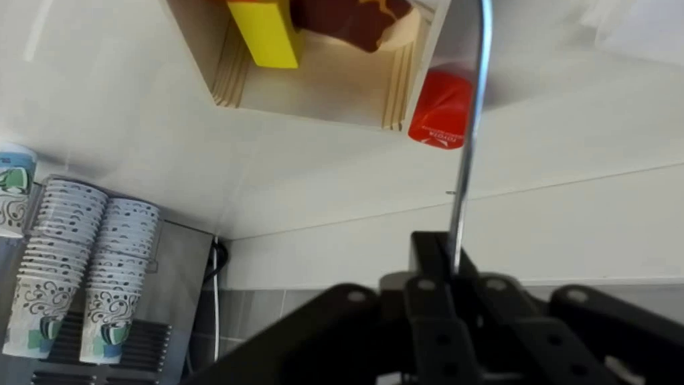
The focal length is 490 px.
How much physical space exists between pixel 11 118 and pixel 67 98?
13.3 cm

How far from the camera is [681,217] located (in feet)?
1.414

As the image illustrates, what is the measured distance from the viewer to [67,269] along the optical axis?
30.33 inches

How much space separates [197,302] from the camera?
104.1cm

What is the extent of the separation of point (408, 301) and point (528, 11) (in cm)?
23.8

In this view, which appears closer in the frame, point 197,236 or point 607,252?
point 607,252

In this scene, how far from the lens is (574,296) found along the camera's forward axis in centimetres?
11.8

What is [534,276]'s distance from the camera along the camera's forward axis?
52.5cm

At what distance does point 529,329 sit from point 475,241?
1.661 ft

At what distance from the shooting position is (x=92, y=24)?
1.238ft

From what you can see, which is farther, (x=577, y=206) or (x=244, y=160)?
(x=244, y=160)

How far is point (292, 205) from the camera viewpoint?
2.492ft

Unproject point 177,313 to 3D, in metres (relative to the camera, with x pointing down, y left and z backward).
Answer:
(0.250, 0.338, -1.003)

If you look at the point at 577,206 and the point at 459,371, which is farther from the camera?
the point at 577,206

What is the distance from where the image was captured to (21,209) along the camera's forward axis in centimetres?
66.4

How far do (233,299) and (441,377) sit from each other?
100.2cm

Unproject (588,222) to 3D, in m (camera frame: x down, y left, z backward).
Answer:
(0.030, -0.247, -0.492)

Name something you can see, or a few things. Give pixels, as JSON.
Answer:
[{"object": "handle", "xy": [475, 121]}]
